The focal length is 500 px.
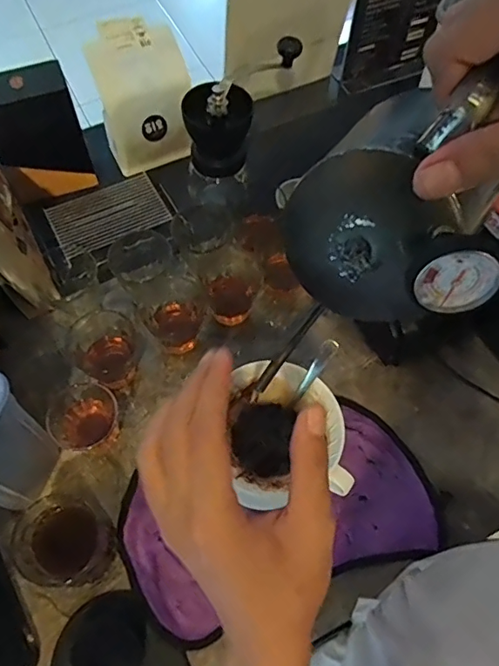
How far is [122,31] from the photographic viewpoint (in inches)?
26.87

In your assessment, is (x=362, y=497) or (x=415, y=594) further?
(x=362, y=497)

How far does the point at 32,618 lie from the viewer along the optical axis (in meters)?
0.489

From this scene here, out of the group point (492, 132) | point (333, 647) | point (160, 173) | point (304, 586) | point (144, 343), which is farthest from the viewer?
point (160, 173)

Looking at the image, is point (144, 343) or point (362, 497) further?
point (144, 343)

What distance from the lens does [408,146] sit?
231 millimetres

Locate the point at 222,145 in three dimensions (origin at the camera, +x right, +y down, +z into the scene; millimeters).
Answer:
(-35, -241, 650)

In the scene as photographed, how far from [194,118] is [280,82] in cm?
30.1

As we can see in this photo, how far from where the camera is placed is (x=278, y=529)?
252 mm

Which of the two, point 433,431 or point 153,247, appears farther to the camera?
point 153,247

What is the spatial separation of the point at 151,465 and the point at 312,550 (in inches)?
3.67

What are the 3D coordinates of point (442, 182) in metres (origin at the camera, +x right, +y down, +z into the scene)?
(0.080, -0.062, 0.214)

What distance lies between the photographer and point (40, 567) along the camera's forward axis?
0.465m

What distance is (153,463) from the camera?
263 millimetres

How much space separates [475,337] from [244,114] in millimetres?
407

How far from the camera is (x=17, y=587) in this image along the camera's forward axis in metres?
0.497

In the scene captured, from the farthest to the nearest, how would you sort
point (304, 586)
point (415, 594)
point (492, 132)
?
point (415, 594) → point (304, 586) → point (492, 132)

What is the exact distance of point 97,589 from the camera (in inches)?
20.43

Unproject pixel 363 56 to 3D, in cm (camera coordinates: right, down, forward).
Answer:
(18.7, -45.4, 84.6)

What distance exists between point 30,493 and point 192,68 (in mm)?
2186

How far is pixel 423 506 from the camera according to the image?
0.550 meters

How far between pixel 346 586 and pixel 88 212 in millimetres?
560

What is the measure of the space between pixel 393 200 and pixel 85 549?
0.452 metres
